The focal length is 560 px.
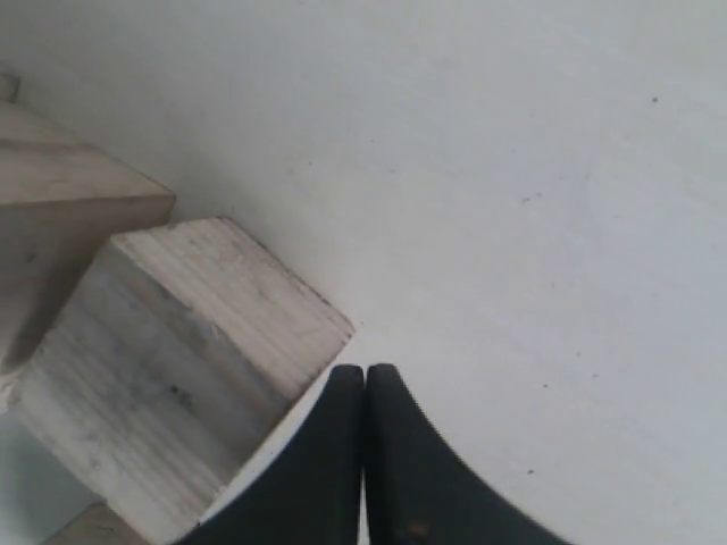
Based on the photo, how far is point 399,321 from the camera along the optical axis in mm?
151

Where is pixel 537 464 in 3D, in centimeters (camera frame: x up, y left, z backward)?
(-5.6, -4.6, -14.7)

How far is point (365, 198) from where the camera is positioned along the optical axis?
0.488ft

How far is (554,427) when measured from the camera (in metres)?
0.14

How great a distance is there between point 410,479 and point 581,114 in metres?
0.10

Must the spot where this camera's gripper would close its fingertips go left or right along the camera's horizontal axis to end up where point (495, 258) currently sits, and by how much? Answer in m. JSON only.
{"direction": "right", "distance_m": 0.035}

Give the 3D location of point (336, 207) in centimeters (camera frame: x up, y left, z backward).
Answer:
(1.2, 0.7, -15.1)

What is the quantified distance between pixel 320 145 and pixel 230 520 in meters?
0.10

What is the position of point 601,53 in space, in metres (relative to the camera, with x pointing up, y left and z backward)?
(0.046, -0.056, -0.132)

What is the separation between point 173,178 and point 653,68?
0.417 feet

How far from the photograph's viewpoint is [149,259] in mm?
119

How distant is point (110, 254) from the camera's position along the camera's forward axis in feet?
0.38

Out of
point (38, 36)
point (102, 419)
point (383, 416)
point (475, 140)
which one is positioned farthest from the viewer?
point (38, 36)

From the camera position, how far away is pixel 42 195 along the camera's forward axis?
11.6 cm

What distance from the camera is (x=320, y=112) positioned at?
0.15 meters

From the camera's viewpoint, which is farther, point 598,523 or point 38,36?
point 38,36

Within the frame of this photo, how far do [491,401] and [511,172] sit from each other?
0.06 meters

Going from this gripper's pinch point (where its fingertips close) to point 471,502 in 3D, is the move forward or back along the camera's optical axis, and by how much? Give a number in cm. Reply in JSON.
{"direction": "back", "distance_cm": 5.0}

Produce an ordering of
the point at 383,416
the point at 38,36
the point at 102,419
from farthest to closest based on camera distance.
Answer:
the point at 38,36, the point at 102,419, the point at 383,416

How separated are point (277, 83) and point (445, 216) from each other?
0.06m

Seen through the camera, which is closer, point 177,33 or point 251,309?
point 251,309

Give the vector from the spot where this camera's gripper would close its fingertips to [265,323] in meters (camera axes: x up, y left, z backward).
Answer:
(0.016, 0.021, -0.004)

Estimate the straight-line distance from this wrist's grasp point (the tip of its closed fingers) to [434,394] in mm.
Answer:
38

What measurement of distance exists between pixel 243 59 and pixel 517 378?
11.1 cm

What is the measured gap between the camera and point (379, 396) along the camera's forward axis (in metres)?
0.10

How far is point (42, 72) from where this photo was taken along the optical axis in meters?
0.17

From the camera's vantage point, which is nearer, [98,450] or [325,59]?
[98,450]
